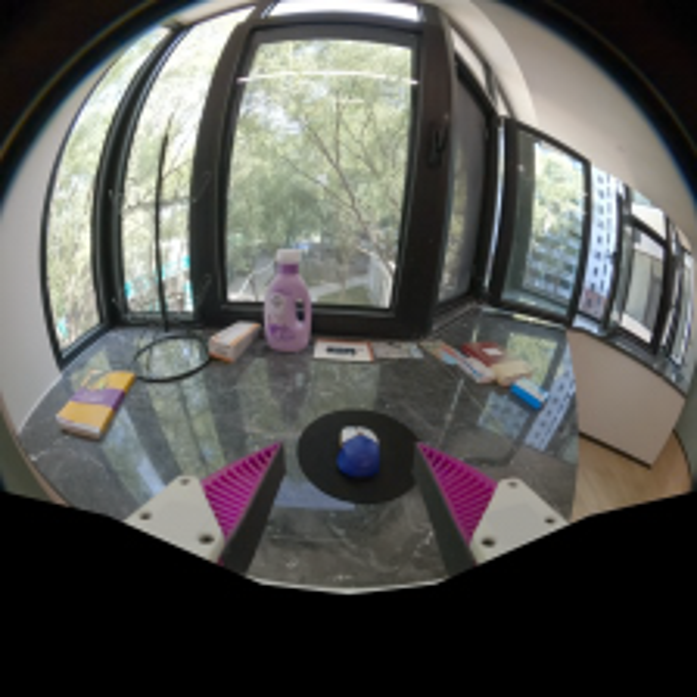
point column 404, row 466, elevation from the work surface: 0.0 cm
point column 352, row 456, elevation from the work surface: 4.3 cm
